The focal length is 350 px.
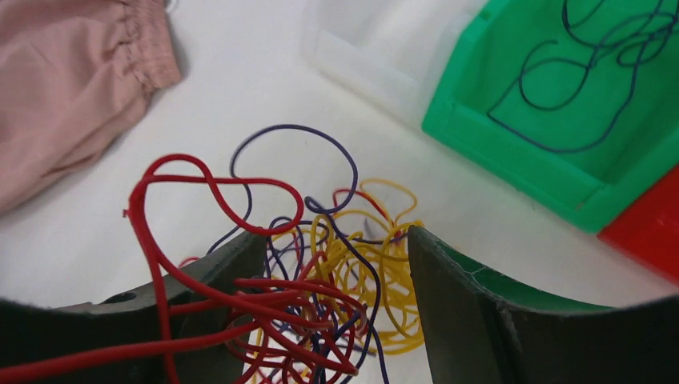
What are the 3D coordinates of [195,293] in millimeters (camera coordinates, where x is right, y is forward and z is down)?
(-33, 80, 23)

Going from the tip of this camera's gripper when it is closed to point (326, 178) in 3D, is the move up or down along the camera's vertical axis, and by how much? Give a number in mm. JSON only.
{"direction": "up", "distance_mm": 29}

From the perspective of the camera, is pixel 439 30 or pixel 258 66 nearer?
pixel 439 30

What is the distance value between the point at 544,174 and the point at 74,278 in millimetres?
385

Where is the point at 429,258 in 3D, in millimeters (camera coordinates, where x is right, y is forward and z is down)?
(30, 114, 22)

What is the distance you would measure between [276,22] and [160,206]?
0.683 ft

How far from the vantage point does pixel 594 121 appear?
234 mm

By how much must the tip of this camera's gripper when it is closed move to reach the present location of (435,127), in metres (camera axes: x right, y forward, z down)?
(0.066, 0.078, -0.060)

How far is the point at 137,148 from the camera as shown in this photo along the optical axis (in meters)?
0.337

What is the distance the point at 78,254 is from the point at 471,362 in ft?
1.184

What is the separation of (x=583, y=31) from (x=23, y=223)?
0.526 metres

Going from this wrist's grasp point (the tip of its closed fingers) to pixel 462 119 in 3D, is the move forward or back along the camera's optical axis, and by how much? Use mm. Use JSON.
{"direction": "forward", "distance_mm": 66}

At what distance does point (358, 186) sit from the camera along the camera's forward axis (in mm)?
267

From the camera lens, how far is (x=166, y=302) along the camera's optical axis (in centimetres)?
6.9

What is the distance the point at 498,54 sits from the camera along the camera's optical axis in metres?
0.225

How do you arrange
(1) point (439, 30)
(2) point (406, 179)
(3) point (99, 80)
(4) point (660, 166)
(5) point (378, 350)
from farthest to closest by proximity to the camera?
(3) point (99, 80)
(1) point (439, 30)
(2) point (406, 179)
(5) point (378, 350)
(4) point (660, 166)

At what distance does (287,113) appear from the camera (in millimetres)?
305

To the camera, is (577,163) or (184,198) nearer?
(577,163)

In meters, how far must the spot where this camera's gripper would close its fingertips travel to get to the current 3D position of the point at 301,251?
0.116

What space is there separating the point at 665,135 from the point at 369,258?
170 millimetres

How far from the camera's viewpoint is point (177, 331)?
0.069 metres

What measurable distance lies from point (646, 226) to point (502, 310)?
16.7 centimetres

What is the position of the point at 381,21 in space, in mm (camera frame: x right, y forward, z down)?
(39, 308, -154)

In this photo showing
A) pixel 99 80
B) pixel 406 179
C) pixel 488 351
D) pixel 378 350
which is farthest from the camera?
pixel 99 80

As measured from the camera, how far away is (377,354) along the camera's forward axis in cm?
22.6

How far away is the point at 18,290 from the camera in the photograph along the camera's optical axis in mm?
321
